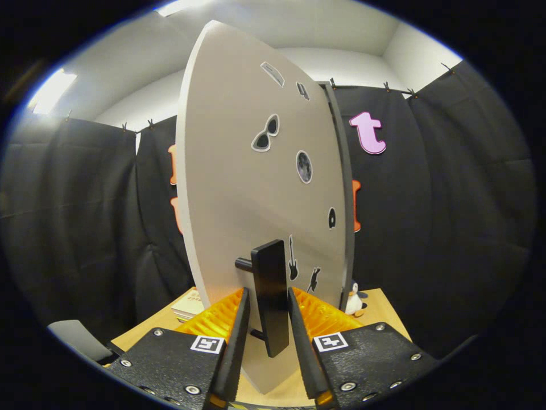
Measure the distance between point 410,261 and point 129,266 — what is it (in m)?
1.584

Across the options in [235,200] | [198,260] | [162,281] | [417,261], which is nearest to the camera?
[198,260]

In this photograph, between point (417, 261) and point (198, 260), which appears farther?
point (417, 261)

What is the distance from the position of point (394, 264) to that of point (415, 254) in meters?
0.133

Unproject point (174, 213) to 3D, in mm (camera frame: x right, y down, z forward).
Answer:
(-540, 48, 922)

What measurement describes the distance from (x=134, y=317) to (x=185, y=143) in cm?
128.8

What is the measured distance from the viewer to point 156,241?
941 millimetres

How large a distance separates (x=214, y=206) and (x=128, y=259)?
112.9 cm

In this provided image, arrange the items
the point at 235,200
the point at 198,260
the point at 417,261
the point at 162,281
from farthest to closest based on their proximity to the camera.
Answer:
1. the point at 162,281
2. the point at 417,261
3. the point at 235,200
4. the point at 198,260

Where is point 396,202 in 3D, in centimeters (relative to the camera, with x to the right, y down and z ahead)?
(59.7, -2.1, 75.9)

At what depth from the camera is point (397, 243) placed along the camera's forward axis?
760mm

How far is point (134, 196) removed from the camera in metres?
0.951

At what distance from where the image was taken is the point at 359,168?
2.648 feet

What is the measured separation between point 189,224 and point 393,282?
1.061m

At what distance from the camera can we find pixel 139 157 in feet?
3.193

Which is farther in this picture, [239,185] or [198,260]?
[239,185]

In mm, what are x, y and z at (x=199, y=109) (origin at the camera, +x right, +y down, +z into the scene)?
(-55, -85, 118)

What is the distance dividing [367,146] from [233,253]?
894 millimetres

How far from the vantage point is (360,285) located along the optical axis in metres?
0.819

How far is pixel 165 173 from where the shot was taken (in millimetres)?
933

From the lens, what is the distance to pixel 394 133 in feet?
2.417

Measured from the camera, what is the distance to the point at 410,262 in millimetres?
736

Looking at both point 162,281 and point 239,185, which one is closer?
point 239,185
